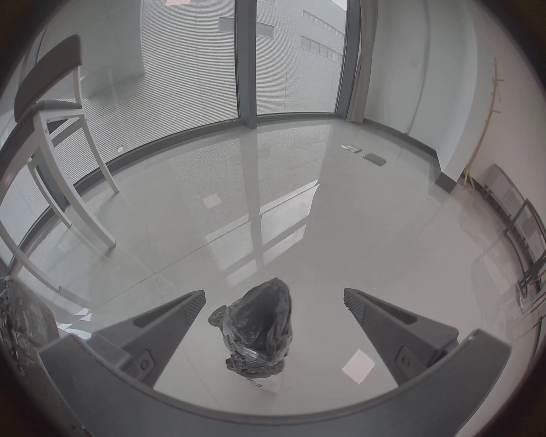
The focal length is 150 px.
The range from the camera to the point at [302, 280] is 279 mm.
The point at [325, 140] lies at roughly 890 mm from the camera.
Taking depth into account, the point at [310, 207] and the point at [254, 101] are 986 mm apart.
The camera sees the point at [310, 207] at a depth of 428 mm.
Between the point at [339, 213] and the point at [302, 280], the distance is 237 mm.
